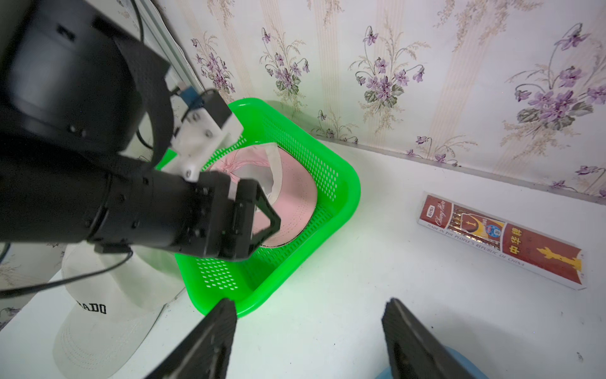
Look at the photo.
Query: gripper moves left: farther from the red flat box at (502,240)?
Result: Yes
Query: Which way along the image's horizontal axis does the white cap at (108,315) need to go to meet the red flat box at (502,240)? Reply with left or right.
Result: Right
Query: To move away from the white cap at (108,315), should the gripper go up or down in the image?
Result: Up
